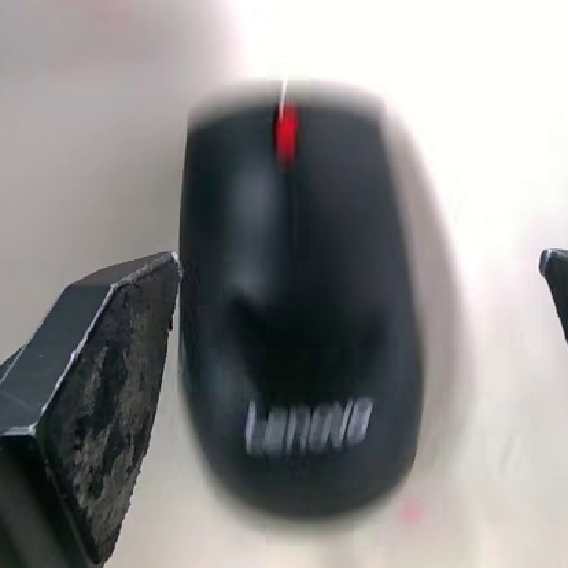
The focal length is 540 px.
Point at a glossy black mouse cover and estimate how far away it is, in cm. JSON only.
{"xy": [302, 372], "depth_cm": 11.5}
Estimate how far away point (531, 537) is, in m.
0.126
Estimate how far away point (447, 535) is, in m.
0.128
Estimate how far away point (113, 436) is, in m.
0.068
